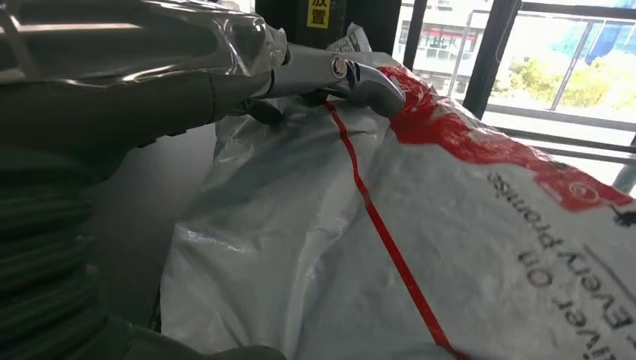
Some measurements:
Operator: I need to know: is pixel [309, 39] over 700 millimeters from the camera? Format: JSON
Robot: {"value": false}
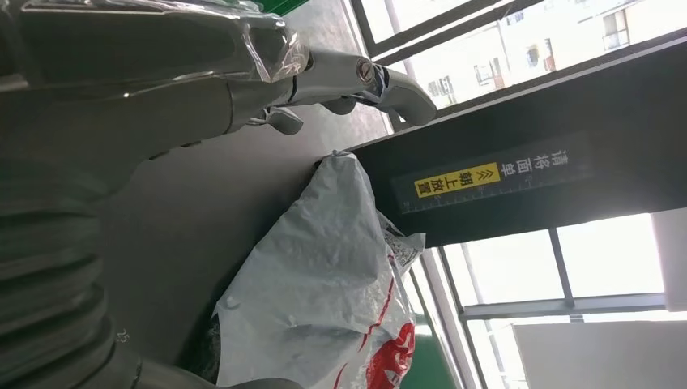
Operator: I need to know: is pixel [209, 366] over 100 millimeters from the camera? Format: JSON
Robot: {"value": true}
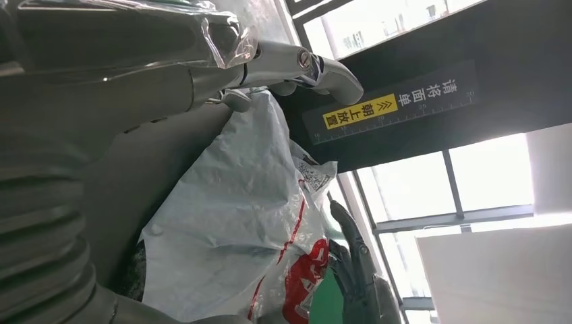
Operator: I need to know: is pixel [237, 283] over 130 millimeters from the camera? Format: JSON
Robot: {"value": true}
